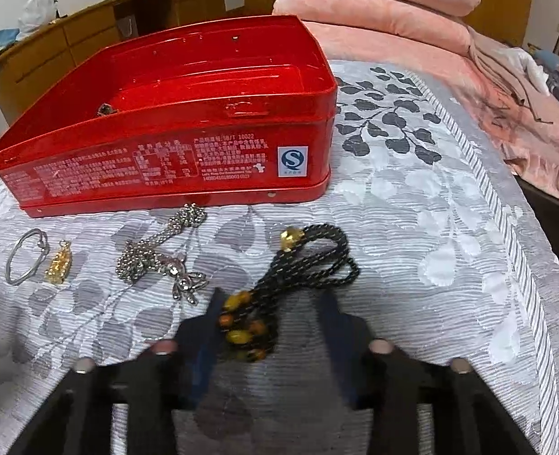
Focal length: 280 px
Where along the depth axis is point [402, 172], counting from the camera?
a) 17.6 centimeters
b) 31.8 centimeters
a)
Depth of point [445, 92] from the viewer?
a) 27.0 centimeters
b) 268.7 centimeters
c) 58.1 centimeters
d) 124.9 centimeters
a)
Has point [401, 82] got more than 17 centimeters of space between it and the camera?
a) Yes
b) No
a)
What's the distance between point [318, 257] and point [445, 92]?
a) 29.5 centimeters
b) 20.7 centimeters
a)
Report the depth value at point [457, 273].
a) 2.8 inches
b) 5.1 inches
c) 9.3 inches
b)
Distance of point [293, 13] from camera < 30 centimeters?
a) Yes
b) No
b)
